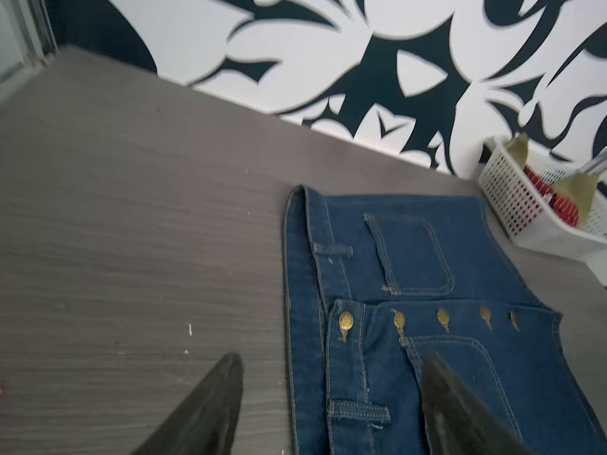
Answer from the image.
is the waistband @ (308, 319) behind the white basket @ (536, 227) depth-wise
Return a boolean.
false
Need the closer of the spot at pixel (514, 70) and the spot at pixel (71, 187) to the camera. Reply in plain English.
When the spot at pixel (514, 70) and the spot at pixel (71, 187) are compared by distance to the camera, the closer is the spot at pixel (71, 187).
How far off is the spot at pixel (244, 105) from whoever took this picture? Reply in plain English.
The spot at pixel (244, 105) appears at a camera distance of 48.9 cm.
